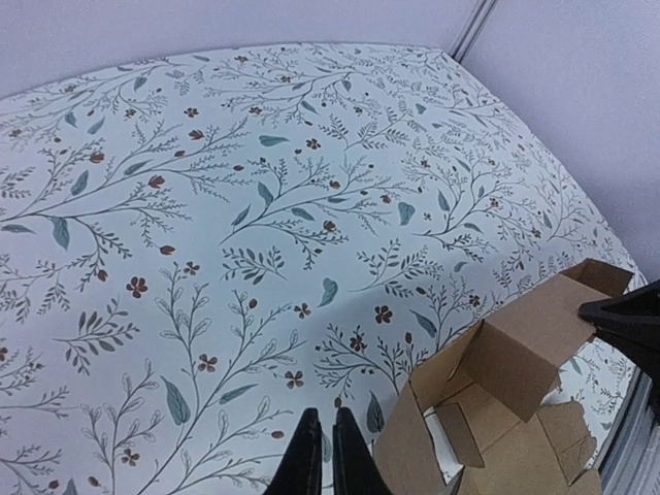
What's the depth to pixel <85, 101> (centimetres)? 32.2
How far from the camera would you say pixel <242, 347> is (centimetres)? 23.9
How far is pixel <73, 272> from where the picture was taken (centimetres)? 22.6
In this image, is pixel <497, 422> over 13 centimeters away from the camera? Yes.
does pixel <213, 390> sit closer to the lens than pixel <380, 328> does Yes.
